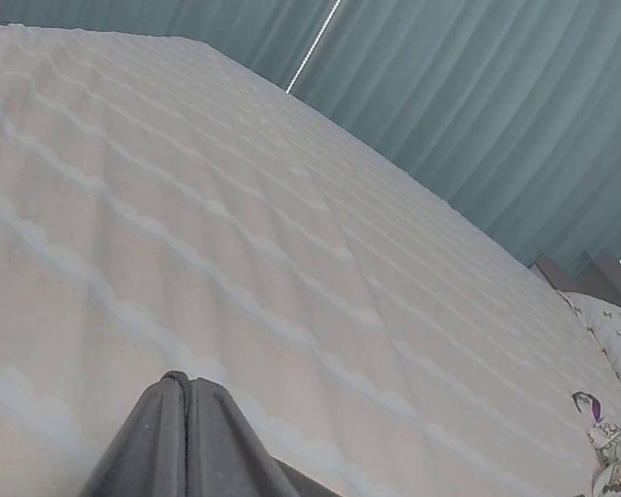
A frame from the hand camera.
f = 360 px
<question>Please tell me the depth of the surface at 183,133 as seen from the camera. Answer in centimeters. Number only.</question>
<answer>40.8</answer>
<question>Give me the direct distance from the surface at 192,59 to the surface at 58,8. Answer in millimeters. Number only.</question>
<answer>1161</answer>
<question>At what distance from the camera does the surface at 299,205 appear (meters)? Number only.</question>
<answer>0.448</answer>
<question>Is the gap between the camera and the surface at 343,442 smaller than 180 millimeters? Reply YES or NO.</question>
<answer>NO</answer>
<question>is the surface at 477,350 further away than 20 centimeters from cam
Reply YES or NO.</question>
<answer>YES</answer>
